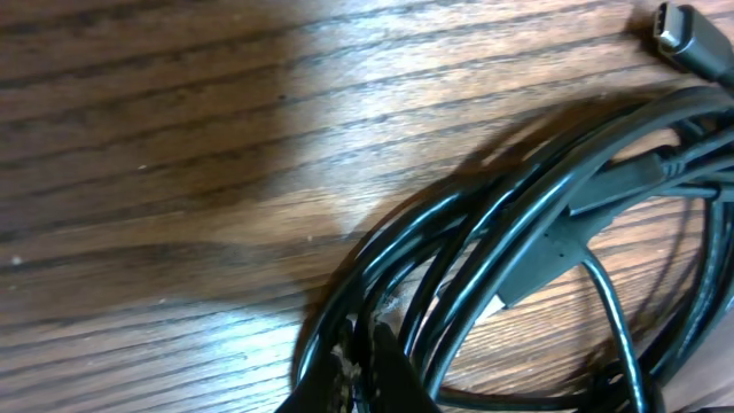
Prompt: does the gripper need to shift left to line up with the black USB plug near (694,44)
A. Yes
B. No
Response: B.

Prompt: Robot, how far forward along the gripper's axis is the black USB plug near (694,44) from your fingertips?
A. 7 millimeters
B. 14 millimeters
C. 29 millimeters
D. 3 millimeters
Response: C.

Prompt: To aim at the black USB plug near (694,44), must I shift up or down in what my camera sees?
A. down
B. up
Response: B.

